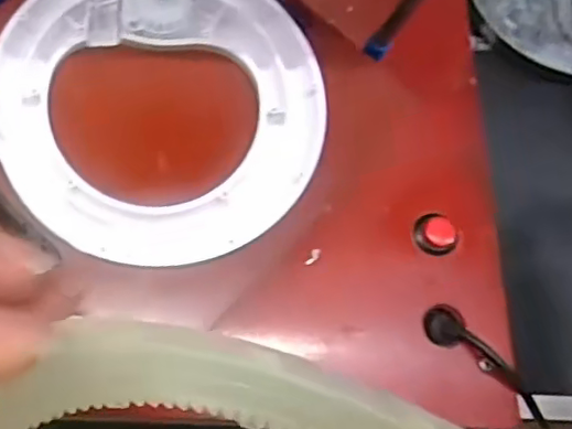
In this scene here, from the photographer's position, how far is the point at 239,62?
0.889 feet

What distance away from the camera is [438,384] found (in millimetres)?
292

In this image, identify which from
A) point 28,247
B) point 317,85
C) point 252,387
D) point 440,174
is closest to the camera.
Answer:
point 28,247

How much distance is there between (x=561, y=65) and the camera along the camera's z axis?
1.310ft

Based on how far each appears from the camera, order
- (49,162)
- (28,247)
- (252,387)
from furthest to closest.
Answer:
(49,162) → (252,387) → (28,247)

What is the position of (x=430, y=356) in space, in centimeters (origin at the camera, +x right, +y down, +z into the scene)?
(5.7, 6.0, 29.4)

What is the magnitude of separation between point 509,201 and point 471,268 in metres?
0.097

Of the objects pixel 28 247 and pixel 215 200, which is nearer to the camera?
pixel 28 247

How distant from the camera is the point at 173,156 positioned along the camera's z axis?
257 mm

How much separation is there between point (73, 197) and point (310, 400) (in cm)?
12.7

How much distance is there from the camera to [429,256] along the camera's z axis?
11.98 inches

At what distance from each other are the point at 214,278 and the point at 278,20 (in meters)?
0.113

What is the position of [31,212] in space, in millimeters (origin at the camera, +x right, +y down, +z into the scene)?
(-98, -1, 236)

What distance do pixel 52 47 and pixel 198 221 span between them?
9.4 centimetres

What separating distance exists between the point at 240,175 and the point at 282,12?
0.075 meters

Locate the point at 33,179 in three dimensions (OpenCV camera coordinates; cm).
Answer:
(-9.8, -1.4, 23.8)

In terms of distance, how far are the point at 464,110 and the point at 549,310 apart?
11.9 centimetres

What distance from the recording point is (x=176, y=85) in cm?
26.6

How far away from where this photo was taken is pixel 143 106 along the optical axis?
26.0 centimetres

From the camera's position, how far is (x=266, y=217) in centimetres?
25.4

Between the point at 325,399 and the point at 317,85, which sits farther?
the point at 317,85

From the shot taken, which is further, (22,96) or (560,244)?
(560,244)

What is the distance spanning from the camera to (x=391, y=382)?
286mm
